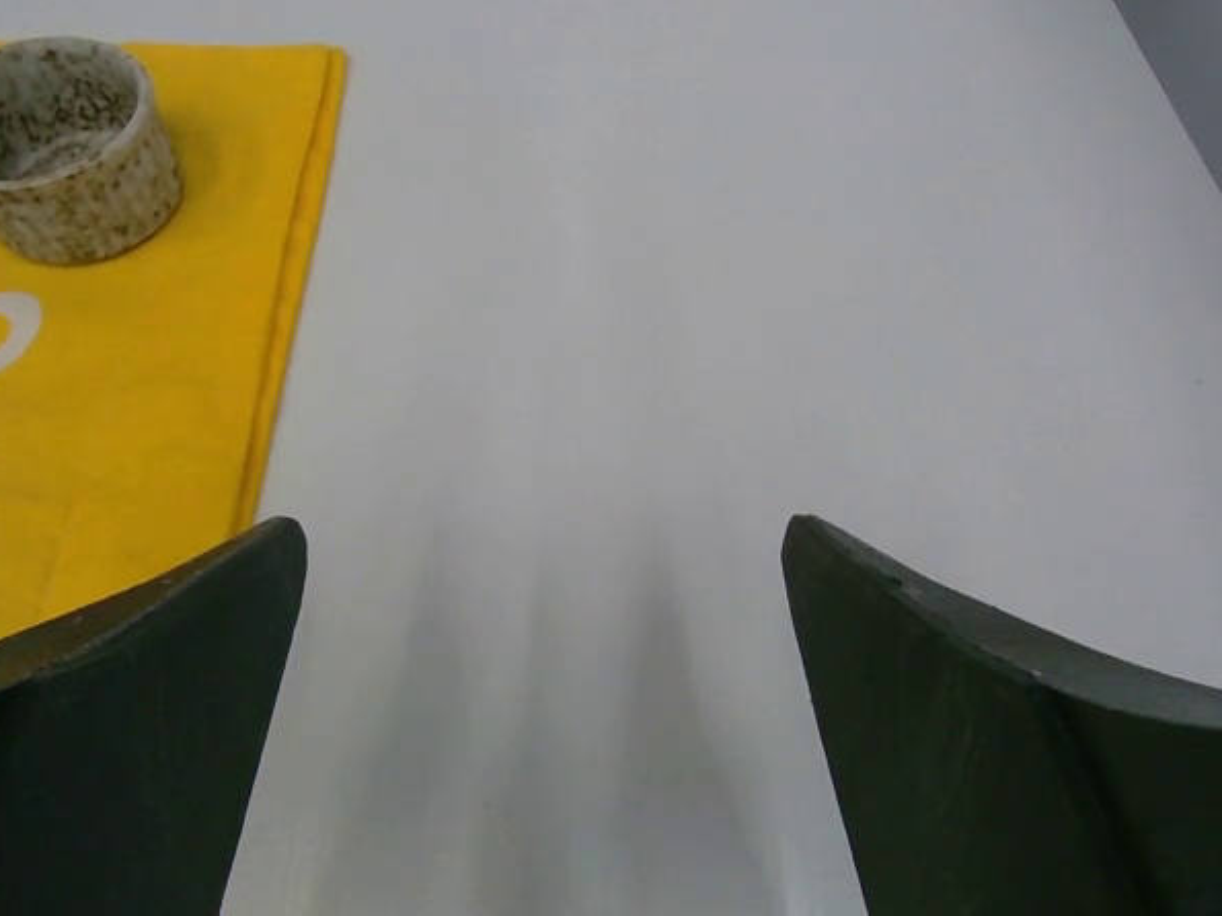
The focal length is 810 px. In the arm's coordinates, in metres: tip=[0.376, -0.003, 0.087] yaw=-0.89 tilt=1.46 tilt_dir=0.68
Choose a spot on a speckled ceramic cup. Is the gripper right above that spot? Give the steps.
Speckled ceramic cup: pixel (50, 146)
Going straight down, the gripper lands at: (542, 657)
Error right in the image: about -0.179 m
Error up in the image: about 0.179 m
Image right, in the arm's axes = (cos(yaw), sin(yaw)) = (cos(-0.89), sin(-0.89)) = (0.629, -0.777)
Image up, in the arm's axes = (-sin(yaw), cos(yaw)) = (0.777, 0.629)
Move = error right * image right + error up * image up = -0.179 * (0.629, -0.777) + 0.179 * (0.777, 0.629) = (0.026, 0.252) m
New position = tip + move = (0.376, -0.003) + (0.026, 0.252) = (0.402, 0.249) m
Length of the move = sqrt(0.026^2 + 0.252^2) = 0.253 m
Lined up (within 0.02 m)? 0.253 >= 0.02, so no
